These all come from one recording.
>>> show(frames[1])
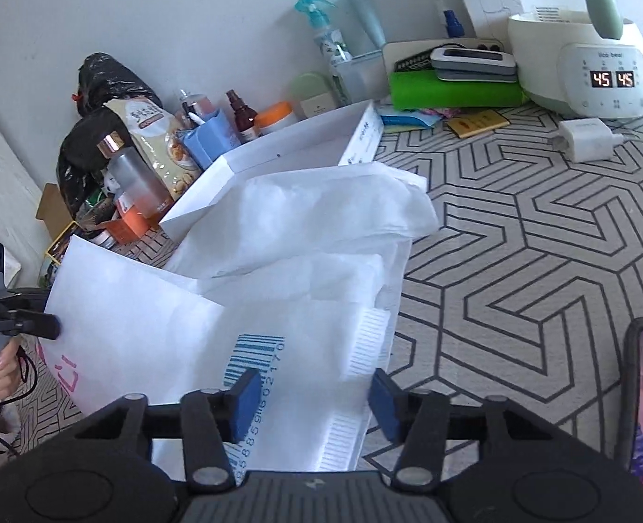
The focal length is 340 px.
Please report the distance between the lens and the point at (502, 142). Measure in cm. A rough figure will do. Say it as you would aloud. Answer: Twenty-nine centimetres
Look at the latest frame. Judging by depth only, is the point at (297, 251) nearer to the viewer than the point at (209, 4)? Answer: Yes
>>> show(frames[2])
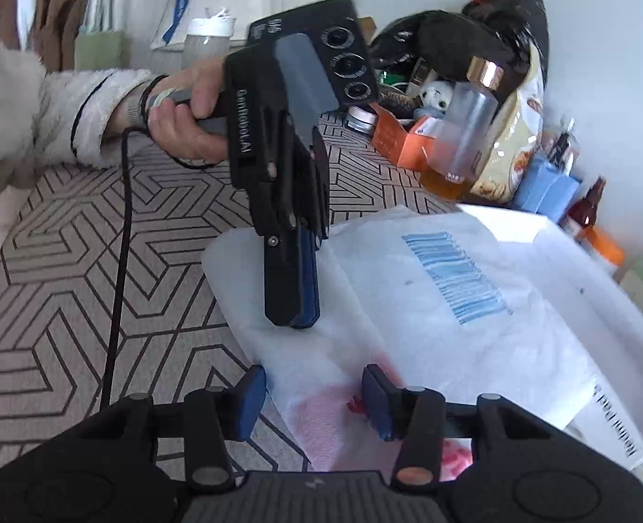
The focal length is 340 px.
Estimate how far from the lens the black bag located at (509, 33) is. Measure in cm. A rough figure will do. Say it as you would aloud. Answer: Forty centimetres
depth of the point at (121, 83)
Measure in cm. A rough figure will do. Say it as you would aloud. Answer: Twenty-six centimetres
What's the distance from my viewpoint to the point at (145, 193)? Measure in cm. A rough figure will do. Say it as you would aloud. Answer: Twenty-eight centimetres
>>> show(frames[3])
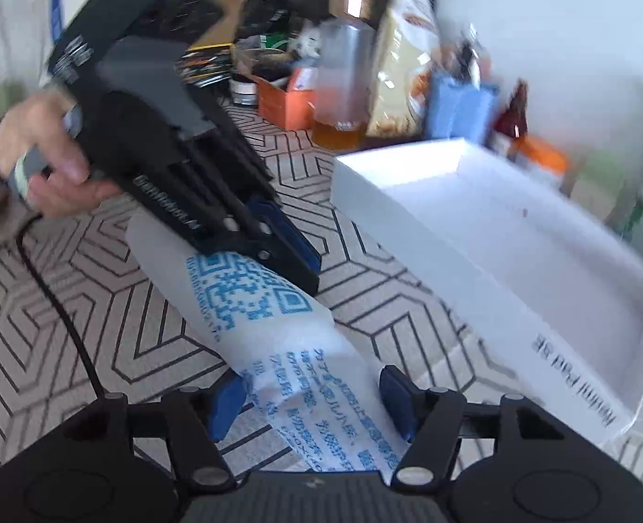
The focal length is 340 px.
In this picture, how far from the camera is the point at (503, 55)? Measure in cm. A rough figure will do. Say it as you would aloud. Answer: Thirty-five centimetres
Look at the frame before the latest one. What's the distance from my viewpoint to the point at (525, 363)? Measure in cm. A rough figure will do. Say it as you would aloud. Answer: Seventeen centimetres
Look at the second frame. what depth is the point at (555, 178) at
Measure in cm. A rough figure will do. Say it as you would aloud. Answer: Thirty-four centimetres
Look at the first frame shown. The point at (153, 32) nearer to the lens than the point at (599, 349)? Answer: No
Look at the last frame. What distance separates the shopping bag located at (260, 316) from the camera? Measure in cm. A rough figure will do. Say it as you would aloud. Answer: Thirteen centimetres
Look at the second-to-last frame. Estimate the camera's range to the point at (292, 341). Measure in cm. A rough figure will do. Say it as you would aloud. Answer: Sixteen centimetres
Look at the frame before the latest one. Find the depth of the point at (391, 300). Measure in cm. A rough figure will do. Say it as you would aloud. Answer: Twenty centimetres
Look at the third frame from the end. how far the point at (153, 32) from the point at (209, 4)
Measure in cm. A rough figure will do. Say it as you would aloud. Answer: Fourteen centimetres
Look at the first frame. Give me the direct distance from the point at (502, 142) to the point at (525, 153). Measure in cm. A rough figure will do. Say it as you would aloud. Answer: Four centimetres
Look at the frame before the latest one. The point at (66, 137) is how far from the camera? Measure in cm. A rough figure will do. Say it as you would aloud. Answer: Twenty-six centimetres
